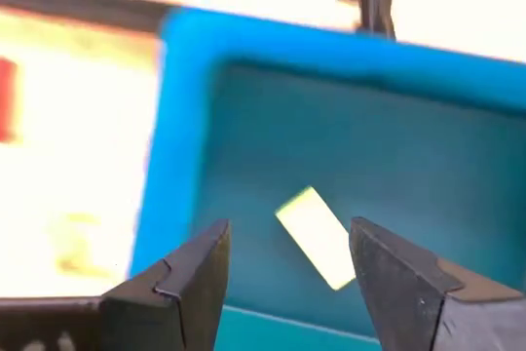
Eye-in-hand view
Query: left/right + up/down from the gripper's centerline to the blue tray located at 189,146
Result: That's 0.059 meters left and 0.002 meters up.
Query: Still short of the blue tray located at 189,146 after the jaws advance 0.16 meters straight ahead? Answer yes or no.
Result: No.
